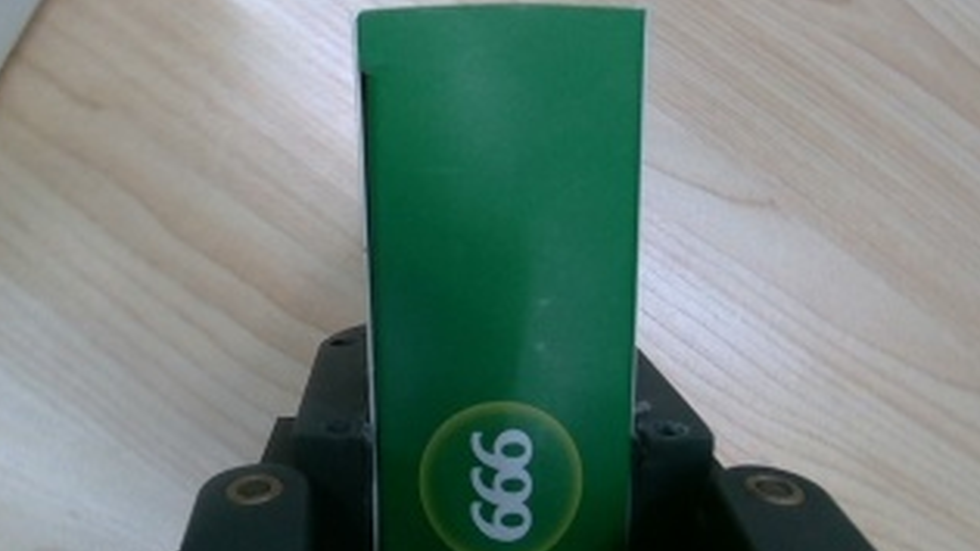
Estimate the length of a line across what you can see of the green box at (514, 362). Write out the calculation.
Actual span: about 2.8 cm
Edges: (371, 362), (633, 362)
Span in pixels = 633 - 371 = 262 px
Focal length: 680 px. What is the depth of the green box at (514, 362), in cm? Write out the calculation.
Distance from the camera = focal length * actual span / span in pixels = 680 * 2.8 / 262 = 7.3 cm
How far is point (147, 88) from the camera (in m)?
0.200
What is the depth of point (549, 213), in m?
0.070
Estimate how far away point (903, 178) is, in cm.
21.1
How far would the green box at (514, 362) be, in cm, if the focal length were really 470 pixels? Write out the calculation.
Distance from the camera = focal length * actual span / span in pixels = 470 * 2.8 / 262 = 5.0 cm
